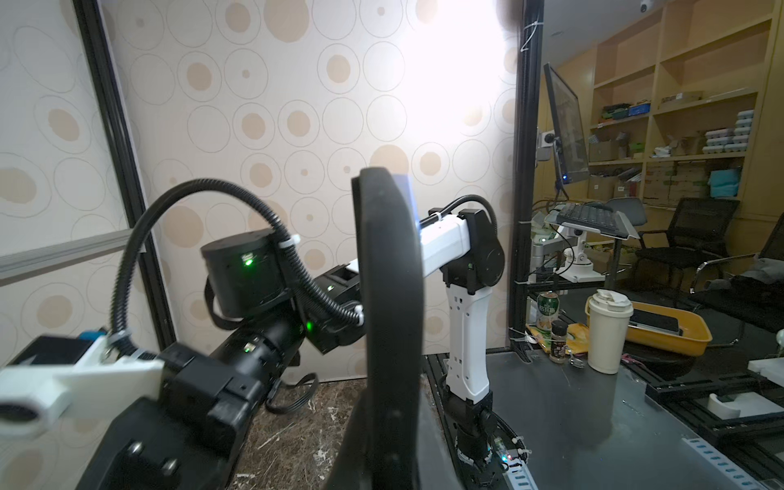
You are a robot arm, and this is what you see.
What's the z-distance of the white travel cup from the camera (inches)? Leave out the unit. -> 26.8
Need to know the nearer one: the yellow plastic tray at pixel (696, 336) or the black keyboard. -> black keyboard
